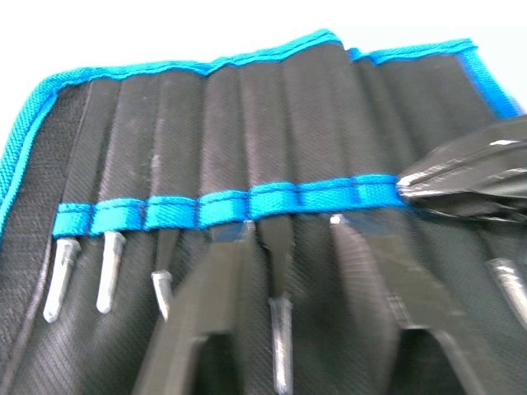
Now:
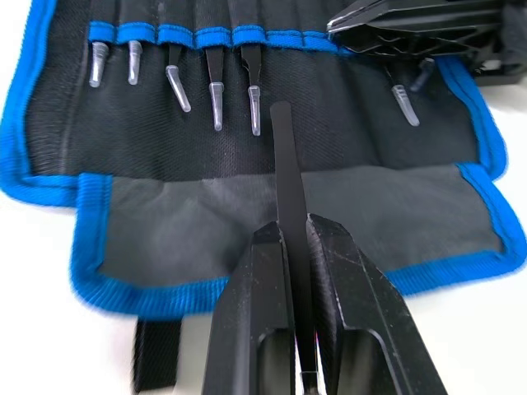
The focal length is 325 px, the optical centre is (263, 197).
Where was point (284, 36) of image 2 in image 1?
[326, 191]
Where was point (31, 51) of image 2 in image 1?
out of view
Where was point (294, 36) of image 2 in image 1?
[340, 188]
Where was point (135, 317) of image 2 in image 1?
out of view
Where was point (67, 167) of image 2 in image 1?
out of view
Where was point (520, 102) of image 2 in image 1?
out of view
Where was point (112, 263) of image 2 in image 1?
out of view
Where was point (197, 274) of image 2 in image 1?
out of view
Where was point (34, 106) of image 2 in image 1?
out of view
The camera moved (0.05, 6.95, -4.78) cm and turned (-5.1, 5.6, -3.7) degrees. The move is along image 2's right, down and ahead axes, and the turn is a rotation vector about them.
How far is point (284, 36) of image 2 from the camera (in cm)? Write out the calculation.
In image 1: (326, 191)
Lens distortion: small
Without the rotation = (326, 191) rotated by (5.1, -5.6, 3.7) degrees = (295, 165)
Parallax in y = 165 - 36 = 129 px
Pixels from centre = 165 - 197 = -32 px
Depth = (focal length · move down - pixels from centre · move ahead) / parallax = (325 · 6.95 - (-32) · (-4.78)) / 129 = (2258.75 - 152.96) / 129 = 2105.79 / 129 = 16.3 cm
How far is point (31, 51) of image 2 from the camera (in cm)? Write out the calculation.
In image 1: out of view, so can't triangulate
Depth by eye ≈ 13.8 cm
